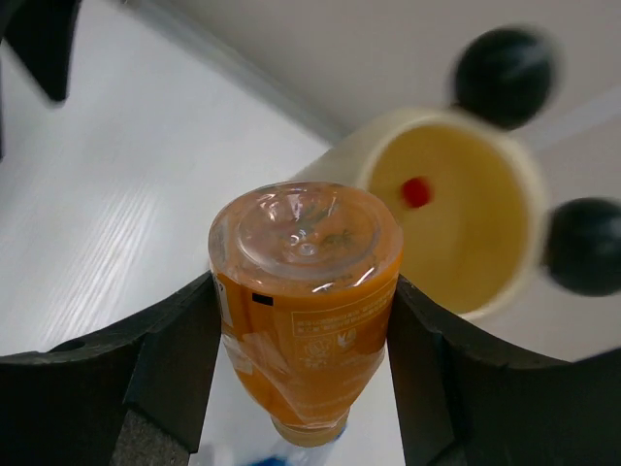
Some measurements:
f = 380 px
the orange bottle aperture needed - 5.4 centimetres
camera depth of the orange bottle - 10.5 centimetres
